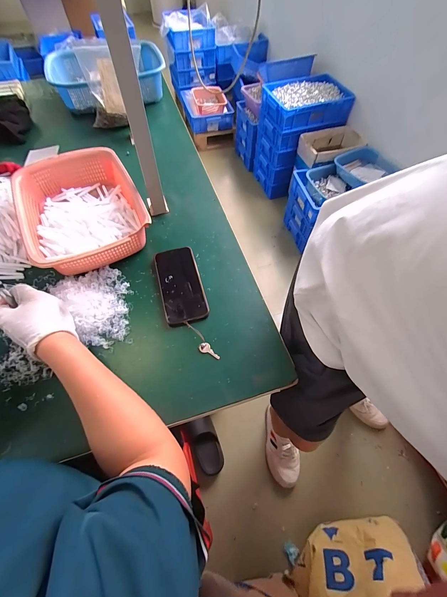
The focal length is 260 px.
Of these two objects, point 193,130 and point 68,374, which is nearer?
point 68,374

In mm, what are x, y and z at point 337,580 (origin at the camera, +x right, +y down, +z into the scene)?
(316, 778, 716)

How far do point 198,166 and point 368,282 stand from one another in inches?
21.51

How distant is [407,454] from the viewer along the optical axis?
982 mm

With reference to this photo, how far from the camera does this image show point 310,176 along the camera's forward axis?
1.31 metres

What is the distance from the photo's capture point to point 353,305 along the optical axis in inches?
11.39

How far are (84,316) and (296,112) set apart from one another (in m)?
1.38

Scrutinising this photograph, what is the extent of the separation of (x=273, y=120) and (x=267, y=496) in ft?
5.46

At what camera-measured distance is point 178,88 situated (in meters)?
1.89

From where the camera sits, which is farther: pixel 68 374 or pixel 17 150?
pixel 17 150

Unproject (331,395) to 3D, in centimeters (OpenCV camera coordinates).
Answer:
(18.2, 16.4, 44.3)

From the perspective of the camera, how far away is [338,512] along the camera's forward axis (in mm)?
885

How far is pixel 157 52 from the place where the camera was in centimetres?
79.1

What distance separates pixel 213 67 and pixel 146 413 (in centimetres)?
225.8

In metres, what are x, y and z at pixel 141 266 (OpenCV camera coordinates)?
(-0.163, -0.062, 0.521)

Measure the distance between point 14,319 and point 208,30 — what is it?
222.0 centimetres

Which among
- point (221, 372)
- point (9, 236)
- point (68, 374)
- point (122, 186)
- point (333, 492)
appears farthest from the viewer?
point (333, 492)

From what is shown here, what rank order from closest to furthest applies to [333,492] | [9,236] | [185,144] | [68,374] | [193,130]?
[68,374] → [9,236] → [185,144] → [333,492] → [193,130]

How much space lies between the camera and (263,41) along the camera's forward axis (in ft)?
5.87

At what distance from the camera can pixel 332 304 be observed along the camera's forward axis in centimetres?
33.3

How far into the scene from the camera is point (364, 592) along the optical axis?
2.223ft

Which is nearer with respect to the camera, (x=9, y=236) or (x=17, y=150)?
(x=9, y=236)

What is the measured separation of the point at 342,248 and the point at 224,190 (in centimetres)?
158.1
